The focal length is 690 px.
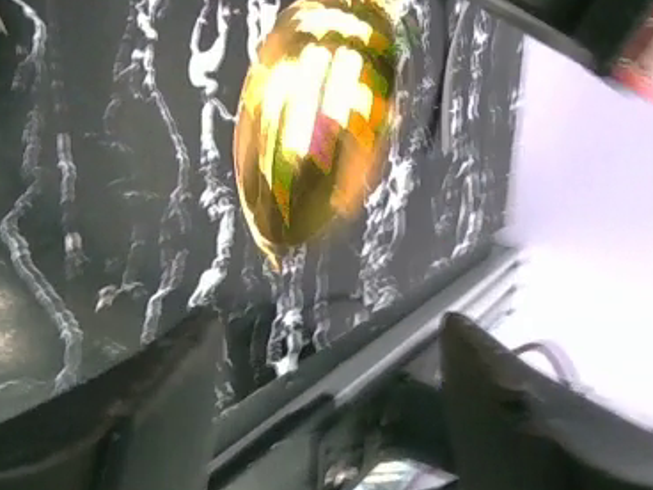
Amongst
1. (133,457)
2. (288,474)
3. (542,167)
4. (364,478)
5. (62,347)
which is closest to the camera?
(133,457)

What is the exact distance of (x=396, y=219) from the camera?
494 mm

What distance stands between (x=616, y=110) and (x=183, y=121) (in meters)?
0.505

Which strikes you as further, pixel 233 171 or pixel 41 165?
pixel 233 171

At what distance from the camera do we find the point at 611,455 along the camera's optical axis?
0.243ft

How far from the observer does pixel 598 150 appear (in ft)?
2.248

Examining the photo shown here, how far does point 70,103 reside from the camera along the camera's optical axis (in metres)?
0.251

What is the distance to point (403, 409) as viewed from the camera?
50.6cm

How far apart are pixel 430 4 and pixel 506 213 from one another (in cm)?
29.4

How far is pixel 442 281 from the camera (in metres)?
0.592

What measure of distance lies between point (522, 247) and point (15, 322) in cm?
61.7

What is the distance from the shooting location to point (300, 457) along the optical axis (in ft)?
1.439

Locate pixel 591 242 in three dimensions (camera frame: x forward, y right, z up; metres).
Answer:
(0.724, 0.281, 0.003)

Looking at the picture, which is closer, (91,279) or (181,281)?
(91,279)

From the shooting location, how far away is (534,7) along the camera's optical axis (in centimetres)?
15.5

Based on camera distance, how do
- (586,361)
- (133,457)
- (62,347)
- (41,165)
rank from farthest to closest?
(586,361) → (62,347) → (41,165) → (133,457)

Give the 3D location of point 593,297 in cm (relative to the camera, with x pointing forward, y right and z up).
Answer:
(74.5, 29.1, -5.7)

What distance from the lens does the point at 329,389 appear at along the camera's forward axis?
1.507ft

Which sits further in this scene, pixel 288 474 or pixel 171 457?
pixel 288 474

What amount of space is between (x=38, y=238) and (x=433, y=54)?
0.331 meters

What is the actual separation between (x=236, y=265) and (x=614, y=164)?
47.9 cm

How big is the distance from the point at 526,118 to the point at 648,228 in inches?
6.53

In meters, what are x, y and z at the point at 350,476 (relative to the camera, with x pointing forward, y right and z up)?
(0.488, 0.017, -0.163)
